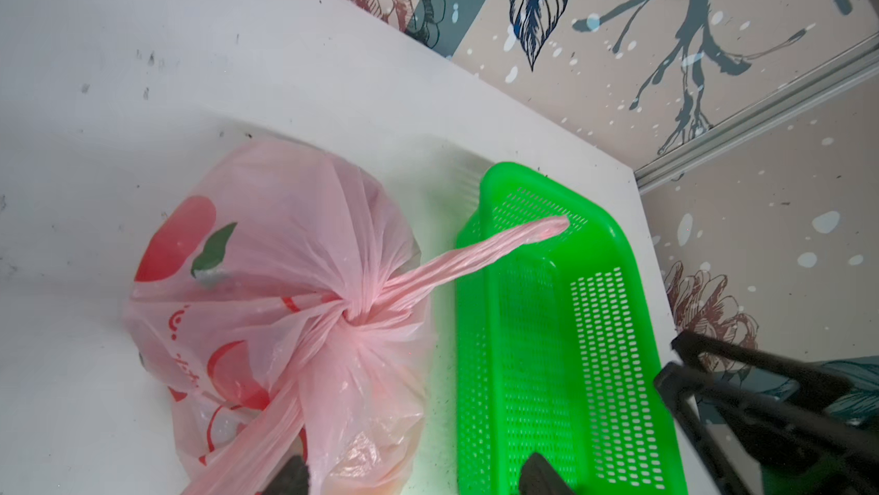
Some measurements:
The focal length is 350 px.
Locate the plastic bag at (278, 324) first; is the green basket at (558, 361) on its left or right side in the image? Right.
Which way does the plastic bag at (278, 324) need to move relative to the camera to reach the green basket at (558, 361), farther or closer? Farther.
